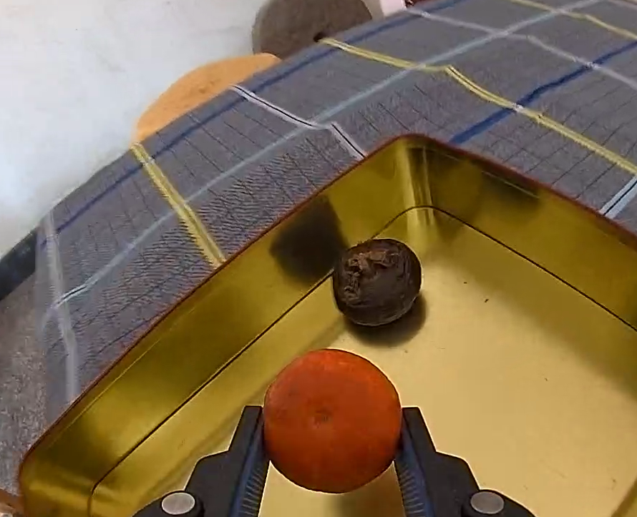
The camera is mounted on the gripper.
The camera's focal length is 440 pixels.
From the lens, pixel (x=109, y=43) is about 49 inches away.
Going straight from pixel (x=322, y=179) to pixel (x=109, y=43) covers 55 inches.
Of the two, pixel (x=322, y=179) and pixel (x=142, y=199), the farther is pixel (x=142, y=199).
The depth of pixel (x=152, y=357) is 7 inches.
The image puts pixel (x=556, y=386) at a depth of 6 inches.
